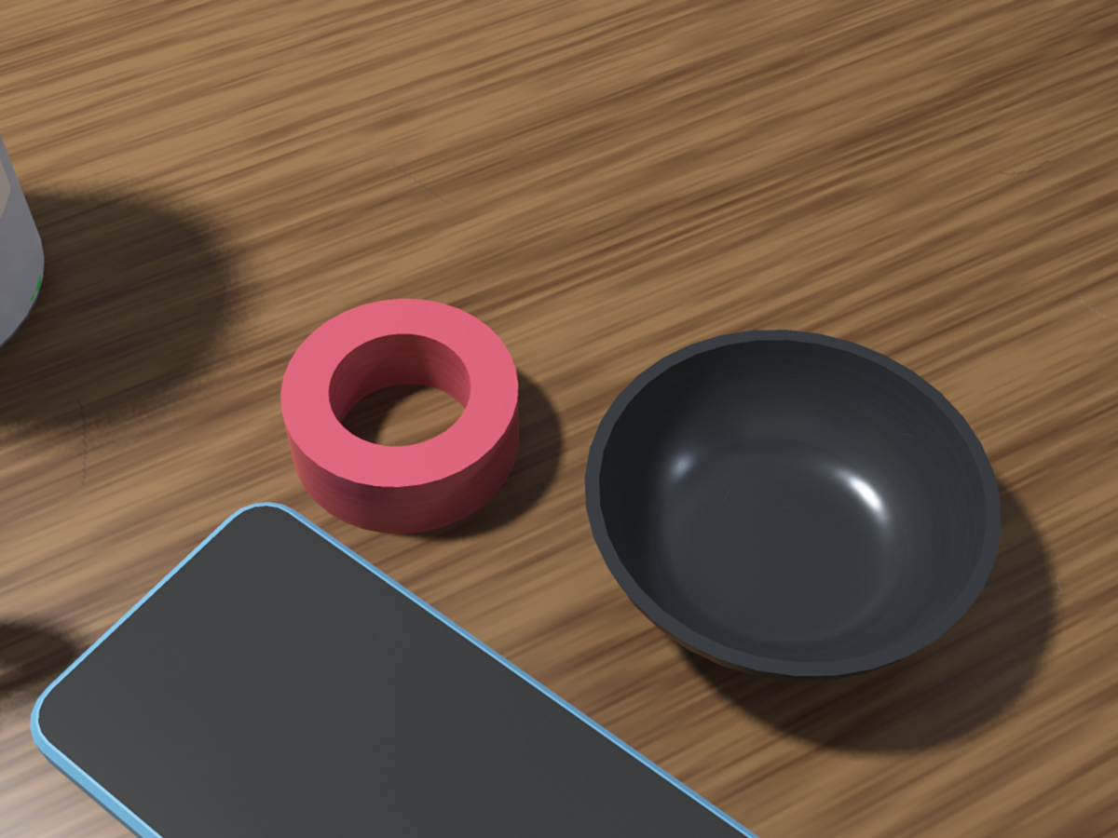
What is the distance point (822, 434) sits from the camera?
35.3cm

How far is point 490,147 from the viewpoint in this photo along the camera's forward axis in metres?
0.421

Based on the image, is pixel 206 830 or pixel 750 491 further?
pixel 750 491

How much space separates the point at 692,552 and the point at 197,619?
10.7 cm

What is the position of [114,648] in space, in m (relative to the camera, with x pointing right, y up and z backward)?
(-0.092, -0.048, -0.321)

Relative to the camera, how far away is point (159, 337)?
14.99 inches

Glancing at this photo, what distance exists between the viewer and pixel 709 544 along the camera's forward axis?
1.122 ft

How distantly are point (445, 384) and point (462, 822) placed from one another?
0.111 m

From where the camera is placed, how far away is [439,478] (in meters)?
0.334

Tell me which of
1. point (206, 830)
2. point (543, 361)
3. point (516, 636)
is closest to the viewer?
point (206, 830)

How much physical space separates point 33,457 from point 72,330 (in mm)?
38

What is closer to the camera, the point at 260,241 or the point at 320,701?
the point at 320,701

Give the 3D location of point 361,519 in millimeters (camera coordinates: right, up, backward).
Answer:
(-44, -22, -345)

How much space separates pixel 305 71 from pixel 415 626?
7.37 inches

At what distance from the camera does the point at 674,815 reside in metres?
0.300

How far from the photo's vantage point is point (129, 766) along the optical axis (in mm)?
305

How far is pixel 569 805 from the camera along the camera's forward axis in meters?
0.301

